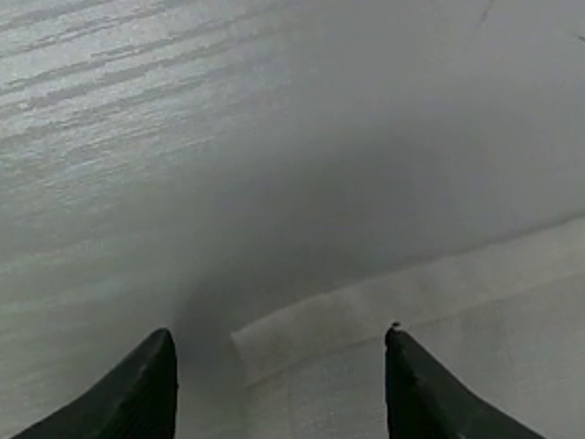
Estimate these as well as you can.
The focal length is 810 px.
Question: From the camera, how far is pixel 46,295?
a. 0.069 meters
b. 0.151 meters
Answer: b

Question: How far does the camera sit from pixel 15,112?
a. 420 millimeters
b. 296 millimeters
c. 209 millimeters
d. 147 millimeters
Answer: d

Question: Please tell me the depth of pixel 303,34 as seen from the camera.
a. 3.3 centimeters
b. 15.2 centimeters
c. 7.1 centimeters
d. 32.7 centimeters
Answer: b

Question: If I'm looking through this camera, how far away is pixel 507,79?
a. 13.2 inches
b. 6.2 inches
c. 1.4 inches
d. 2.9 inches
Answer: b

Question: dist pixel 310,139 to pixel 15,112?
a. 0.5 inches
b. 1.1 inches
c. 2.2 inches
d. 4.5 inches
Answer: c

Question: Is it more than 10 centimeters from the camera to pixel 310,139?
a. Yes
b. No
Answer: a

